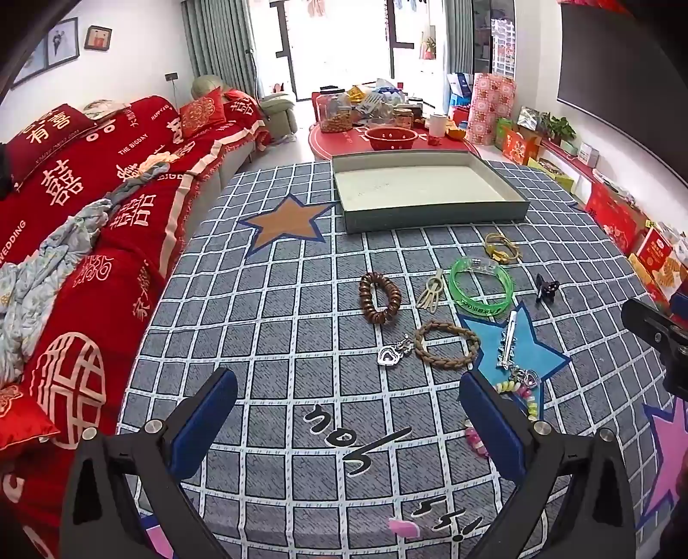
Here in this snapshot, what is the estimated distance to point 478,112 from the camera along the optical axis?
6.058 ft

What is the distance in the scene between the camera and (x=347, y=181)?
43.5 cm

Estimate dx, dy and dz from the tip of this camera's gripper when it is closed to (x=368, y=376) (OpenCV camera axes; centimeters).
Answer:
(1.8, 3.4, 8.3)

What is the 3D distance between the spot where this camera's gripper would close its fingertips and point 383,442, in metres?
0.09

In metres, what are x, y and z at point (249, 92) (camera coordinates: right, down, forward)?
(-1.145, -2.371, 2.293)

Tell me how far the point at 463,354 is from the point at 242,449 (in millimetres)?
206

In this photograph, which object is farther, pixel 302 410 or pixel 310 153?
pixel 310 153

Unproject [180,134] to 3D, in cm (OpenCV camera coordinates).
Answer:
(-130.8, -125.5, 150.4)

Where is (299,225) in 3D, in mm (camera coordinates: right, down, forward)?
(-66, -96, 360)

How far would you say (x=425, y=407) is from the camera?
19.1cm

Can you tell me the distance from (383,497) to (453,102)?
3.47 meters

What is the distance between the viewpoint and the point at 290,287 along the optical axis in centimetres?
28.6

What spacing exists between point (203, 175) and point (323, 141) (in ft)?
1.96

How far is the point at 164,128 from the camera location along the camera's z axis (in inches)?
52.10

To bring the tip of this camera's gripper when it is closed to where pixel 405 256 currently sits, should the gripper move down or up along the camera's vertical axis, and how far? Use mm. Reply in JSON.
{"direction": "up", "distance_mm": 79}

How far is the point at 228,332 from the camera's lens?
0.831 feet

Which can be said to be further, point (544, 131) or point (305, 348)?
point (544, 131)

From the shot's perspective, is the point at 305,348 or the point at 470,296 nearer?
the point at 305,348

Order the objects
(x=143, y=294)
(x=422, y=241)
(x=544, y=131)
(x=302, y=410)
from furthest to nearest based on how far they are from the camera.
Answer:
(x=544, y=131) > (x=143, y=294) > (x=422, y=241) > (x=302, y=410)

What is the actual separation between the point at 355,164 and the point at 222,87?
2.79 meters

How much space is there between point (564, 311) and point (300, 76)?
499.9 cm

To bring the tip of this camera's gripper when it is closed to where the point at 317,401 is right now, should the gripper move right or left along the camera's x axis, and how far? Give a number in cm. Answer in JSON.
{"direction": "left", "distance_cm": 2.4}

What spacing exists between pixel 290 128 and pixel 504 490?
8.989 ft

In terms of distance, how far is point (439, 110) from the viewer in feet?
9.43

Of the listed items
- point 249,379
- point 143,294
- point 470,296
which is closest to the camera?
point 249,379

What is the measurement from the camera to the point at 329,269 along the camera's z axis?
0.30 meters

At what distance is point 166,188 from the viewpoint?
2.805 ft
